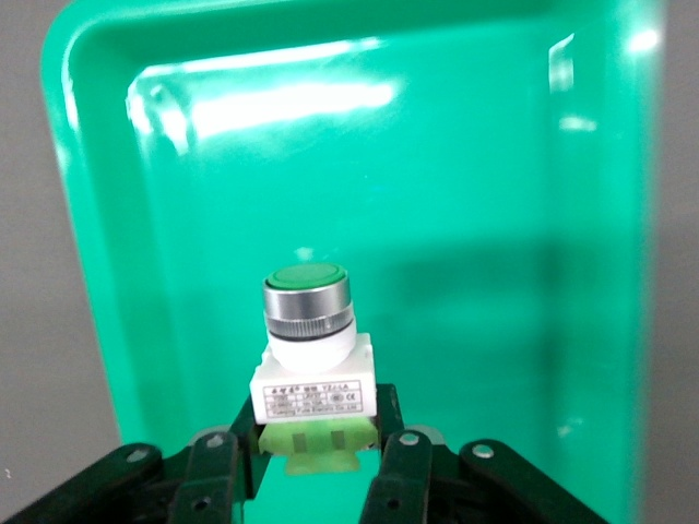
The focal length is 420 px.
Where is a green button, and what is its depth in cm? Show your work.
Location: (299, 277)
Edges: (266, 279), (345, 273)
Size in the image = sqrt((345 - 266)^2 + (279 - 273)^2) = 79 px
Real size ≈ 2.6 cm
Distance from the camera = focal length * real size / size in the image = 420 * 2.6 / 79 = 13.8 cm
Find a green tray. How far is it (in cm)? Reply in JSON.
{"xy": [450, 150], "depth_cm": 20.9}
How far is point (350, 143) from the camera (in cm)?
21.1
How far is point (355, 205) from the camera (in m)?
0.22
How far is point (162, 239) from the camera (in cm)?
22.8
